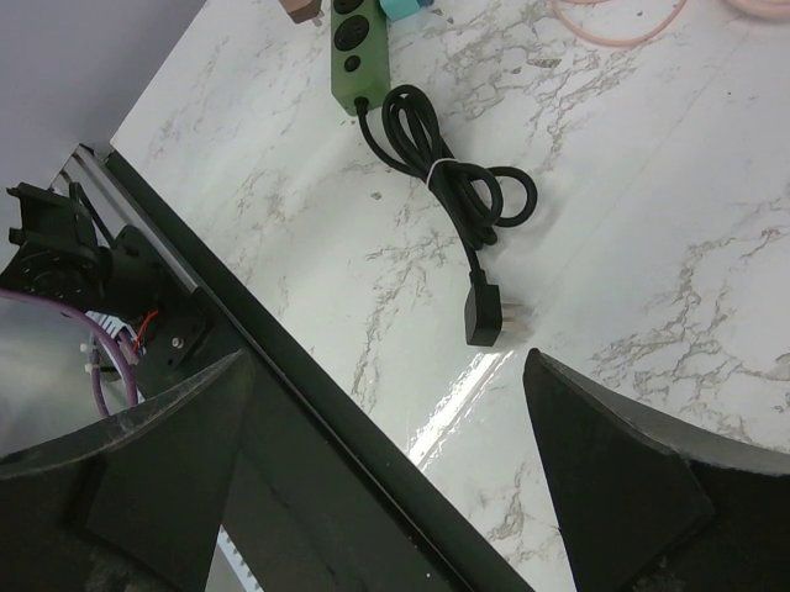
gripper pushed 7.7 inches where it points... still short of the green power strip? yes
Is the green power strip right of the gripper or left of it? left
